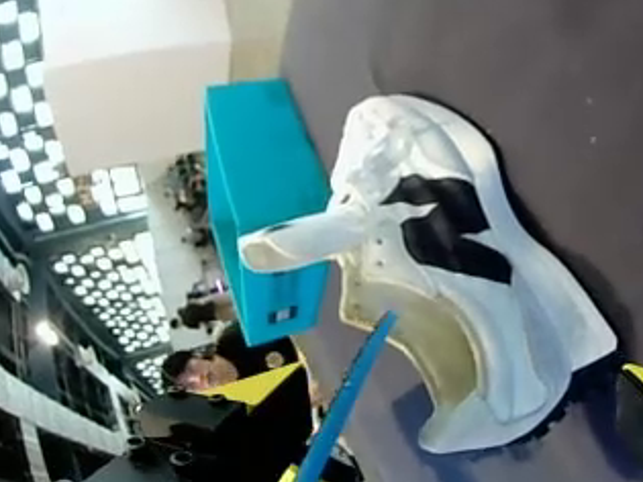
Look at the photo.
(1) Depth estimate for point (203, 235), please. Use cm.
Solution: Around 790.0 centimetres
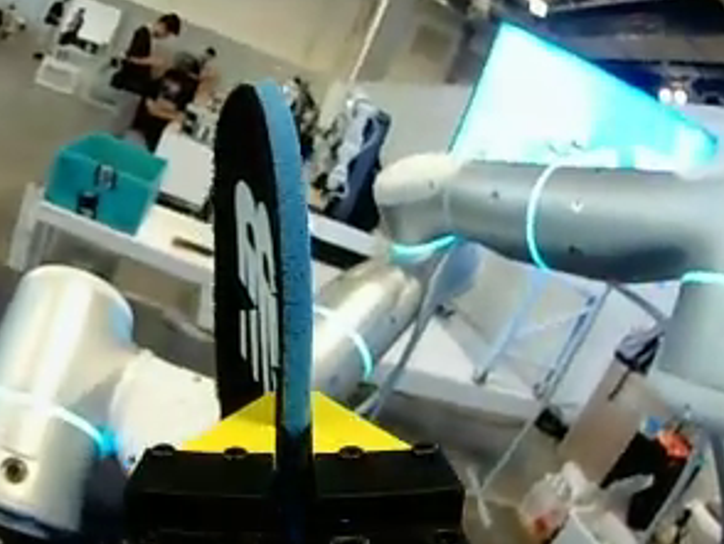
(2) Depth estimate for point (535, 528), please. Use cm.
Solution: Around 215.4 centimetres
